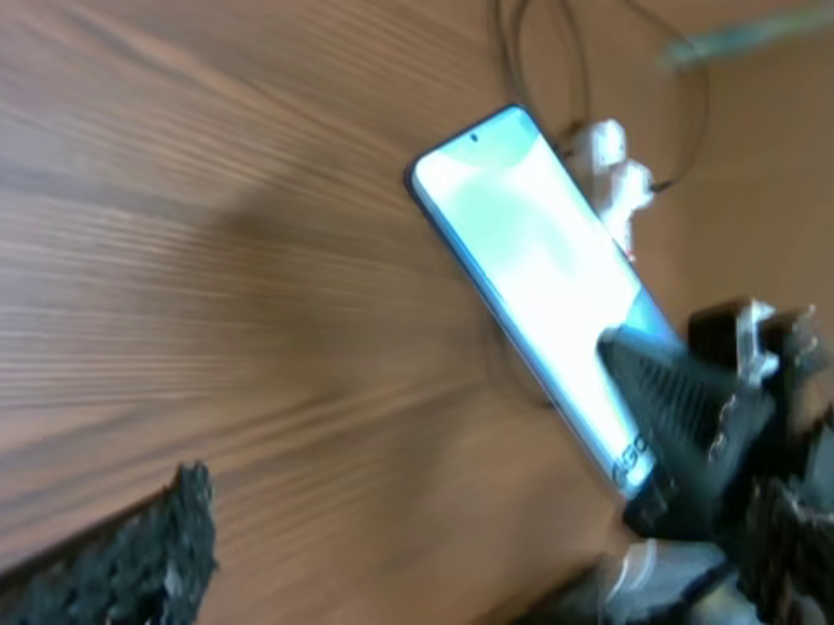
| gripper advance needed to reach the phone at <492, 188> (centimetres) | 14.6 |
